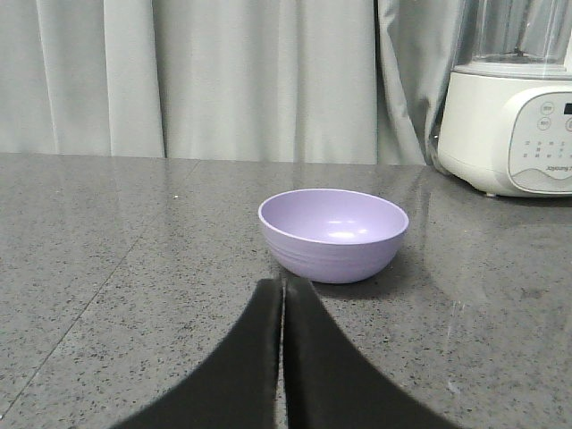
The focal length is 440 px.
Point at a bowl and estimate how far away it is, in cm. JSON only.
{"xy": [360, 225], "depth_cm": 44.9}
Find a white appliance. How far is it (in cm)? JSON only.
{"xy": [505, 138], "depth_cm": 57.6}
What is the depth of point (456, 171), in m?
0.676
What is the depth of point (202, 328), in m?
0.332
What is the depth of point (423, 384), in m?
0.285
